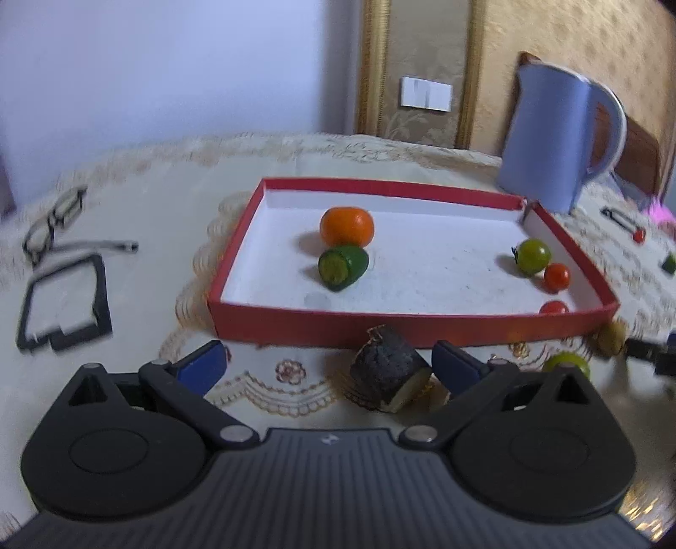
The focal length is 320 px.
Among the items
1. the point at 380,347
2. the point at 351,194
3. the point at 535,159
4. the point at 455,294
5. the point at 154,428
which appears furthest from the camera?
the point at 535,159

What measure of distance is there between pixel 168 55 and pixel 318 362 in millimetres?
895

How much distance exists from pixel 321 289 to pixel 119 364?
147mm

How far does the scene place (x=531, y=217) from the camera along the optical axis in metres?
0.317

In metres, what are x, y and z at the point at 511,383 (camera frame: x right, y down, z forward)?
(0.053, 0.034, 0.077)

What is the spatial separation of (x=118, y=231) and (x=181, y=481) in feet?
1.045

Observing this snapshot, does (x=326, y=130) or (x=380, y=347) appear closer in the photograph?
(x=380, y=347)

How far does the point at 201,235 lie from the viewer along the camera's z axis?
0.917 ft

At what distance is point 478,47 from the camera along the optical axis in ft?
2.347

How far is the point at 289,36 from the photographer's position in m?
0.696

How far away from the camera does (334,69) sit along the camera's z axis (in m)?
0.780

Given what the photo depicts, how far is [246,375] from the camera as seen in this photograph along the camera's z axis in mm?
164

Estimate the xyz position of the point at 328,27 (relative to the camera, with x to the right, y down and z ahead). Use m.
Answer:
(-0.006, -0.671, 0.698)

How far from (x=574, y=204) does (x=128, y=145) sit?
42.38 inches

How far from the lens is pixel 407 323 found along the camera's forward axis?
167 mm

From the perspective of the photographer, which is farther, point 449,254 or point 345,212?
point 449,254

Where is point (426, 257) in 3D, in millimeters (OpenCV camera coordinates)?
(83, -8, 264)

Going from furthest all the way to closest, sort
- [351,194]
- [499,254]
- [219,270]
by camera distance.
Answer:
[351,194]
[499,254]
[219,270]

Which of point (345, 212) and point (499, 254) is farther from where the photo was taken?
point (499, 254)

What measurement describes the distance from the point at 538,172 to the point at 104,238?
1.878 feet

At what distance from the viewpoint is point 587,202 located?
470 millimetres

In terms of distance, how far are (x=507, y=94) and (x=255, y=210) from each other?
1.082m

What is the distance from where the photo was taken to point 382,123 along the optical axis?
825 millimetres
